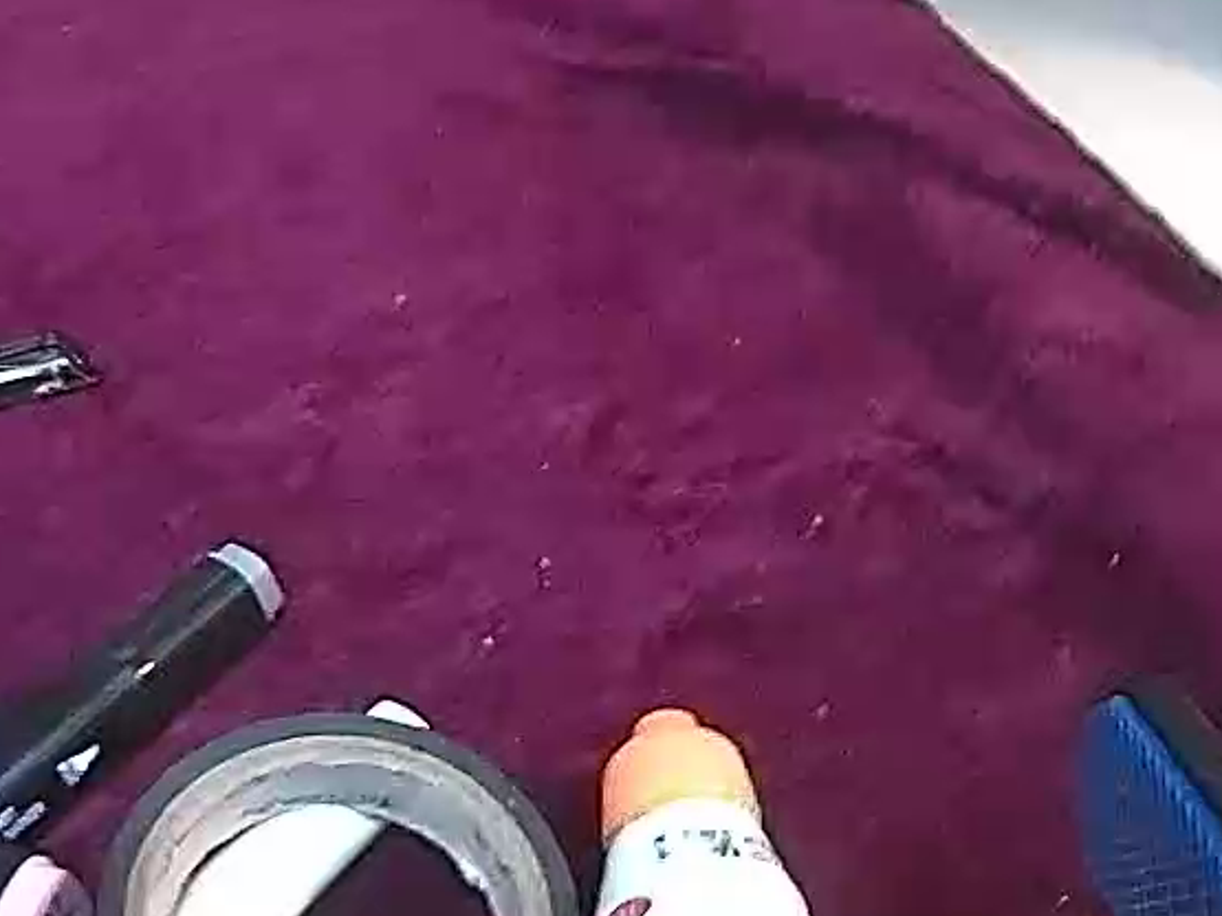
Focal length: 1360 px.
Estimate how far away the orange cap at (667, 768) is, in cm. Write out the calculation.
True size ≈ 1.9 cm
Edges: (602, 781), (740, 754)
Apparent size = √((740 − 602)² + (781 − 754)²) = 141 px
Distance = focal length × true size / apparent size = 1360 × 1.9 / 141 = 18.3 cm
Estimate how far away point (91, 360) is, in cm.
29.1
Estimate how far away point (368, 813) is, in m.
0.183
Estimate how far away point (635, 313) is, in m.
0.281
